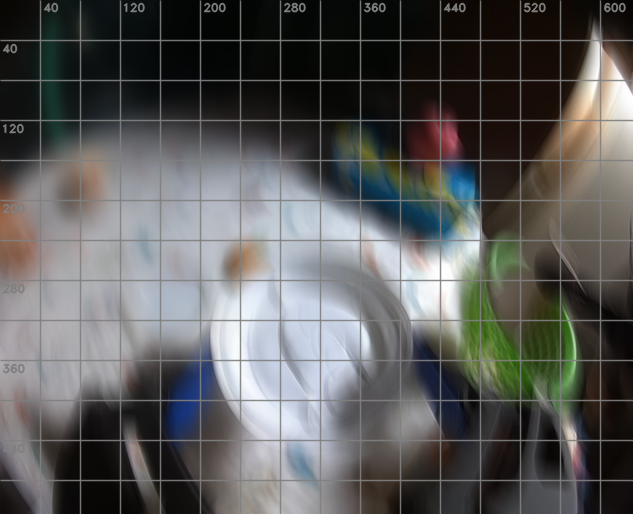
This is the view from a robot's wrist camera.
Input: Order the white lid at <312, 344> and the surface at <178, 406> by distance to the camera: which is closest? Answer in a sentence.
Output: That would be the surface at <178, 406>.
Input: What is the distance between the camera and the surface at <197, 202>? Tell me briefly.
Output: Depth: 0.303 m.
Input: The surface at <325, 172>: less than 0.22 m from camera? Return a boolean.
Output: False
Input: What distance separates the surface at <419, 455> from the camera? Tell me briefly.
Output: 0.161 m from the camera.
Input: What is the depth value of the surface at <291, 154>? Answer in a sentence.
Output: I'd estimate 0.423 m.
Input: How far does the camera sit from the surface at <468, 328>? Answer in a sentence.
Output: I'd estimate 0.251 m.
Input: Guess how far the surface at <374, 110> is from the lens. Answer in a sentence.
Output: That's 0.524 m.
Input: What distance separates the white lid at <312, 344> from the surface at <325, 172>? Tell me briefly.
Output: Best guess: 0.354 m.
